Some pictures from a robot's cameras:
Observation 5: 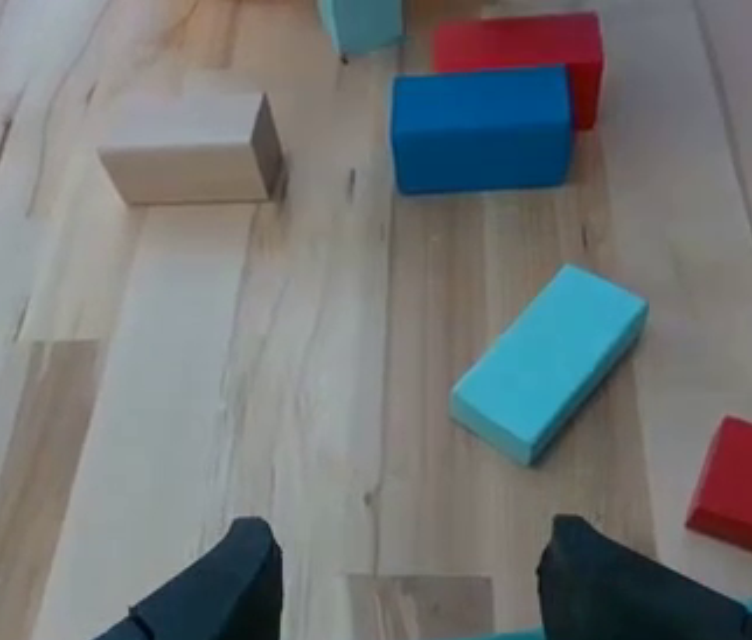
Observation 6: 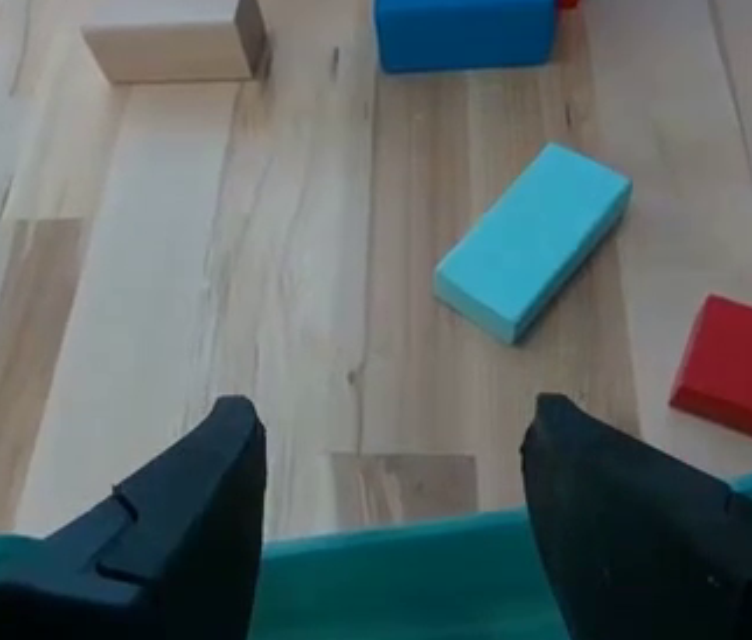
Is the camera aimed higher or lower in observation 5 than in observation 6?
higher
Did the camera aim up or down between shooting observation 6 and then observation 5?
up
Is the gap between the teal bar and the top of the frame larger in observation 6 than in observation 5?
no
